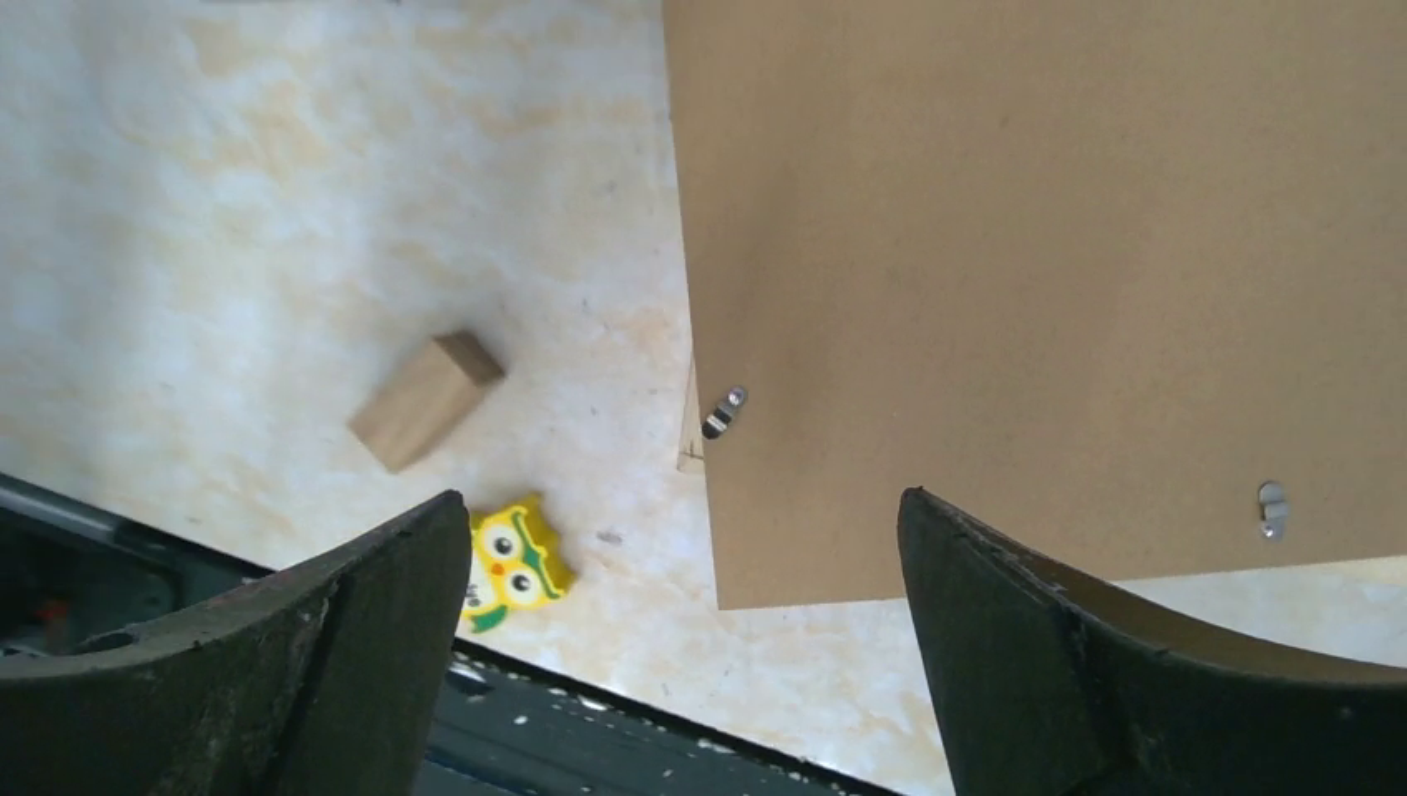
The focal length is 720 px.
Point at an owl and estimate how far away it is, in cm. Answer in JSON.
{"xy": [518, 564], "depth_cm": 32.5}
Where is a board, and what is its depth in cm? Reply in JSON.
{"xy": [1027, 249], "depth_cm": 26.1}
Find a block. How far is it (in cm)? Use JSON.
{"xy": [425, 398], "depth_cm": 30.4}
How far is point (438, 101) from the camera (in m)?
0.309
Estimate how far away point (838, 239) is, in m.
0.261
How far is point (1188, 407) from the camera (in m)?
0.267
